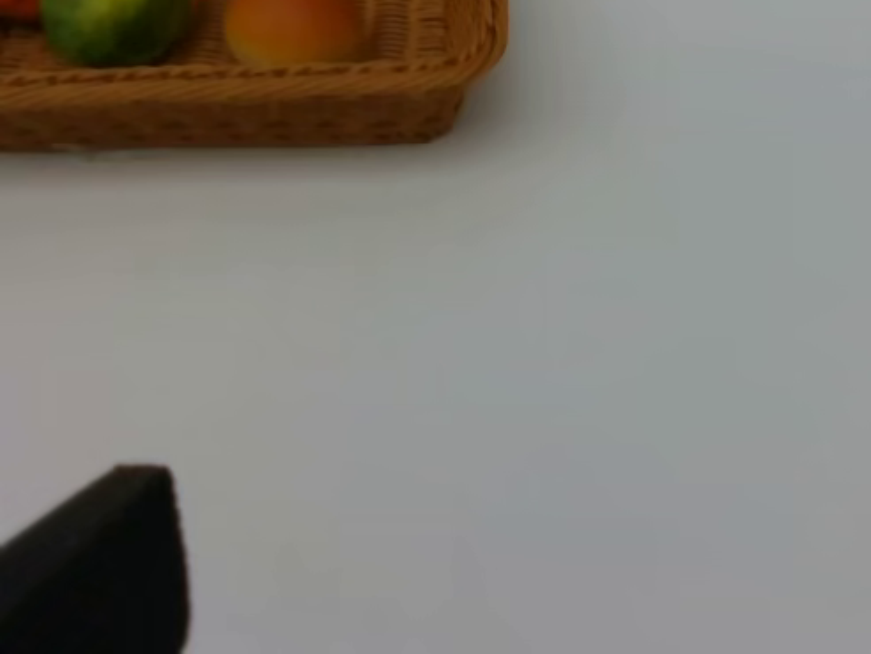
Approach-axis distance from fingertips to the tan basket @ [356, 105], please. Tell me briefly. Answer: Roughly 0.391 m.
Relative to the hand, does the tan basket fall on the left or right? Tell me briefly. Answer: left
